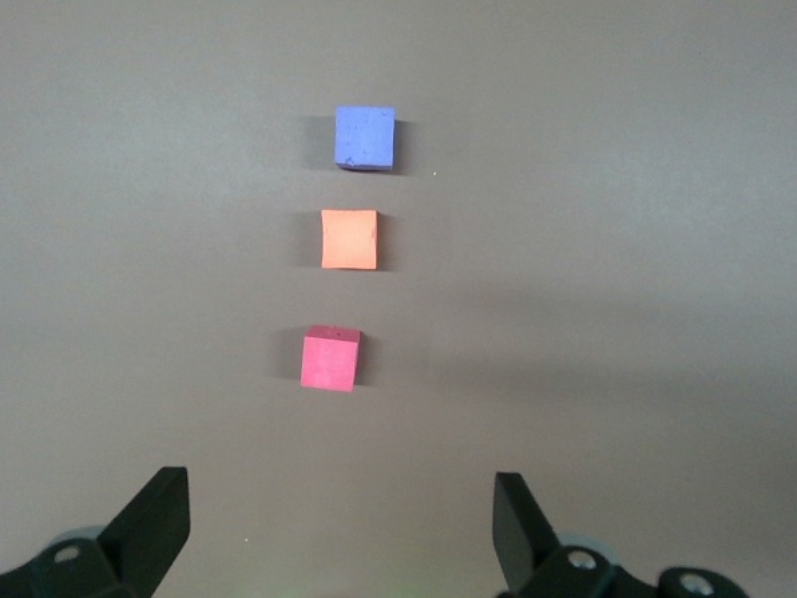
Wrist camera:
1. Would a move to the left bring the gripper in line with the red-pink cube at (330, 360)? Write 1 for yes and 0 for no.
1
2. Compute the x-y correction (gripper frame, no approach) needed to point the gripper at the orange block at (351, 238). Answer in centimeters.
In the gripper's own frame, pointing the fingers straight at the orange block at (351, 238) calls for a shift of 1.6 centimeters to the left and 9.9 centimeters up.
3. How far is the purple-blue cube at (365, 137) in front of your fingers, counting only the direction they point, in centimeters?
Still 39.5 centimeters.
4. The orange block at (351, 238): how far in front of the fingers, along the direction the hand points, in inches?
15.9 inches more.
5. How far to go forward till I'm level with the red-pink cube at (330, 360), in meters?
0.421 meters ahead.
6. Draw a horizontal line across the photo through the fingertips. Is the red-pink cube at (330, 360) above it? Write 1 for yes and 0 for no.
1.
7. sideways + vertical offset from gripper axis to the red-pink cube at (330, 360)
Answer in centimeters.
It's 4.0 centimeters to the left and 3.7 centimeters down.
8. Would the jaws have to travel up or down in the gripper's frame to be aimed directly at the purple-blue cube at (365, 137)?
Move up.
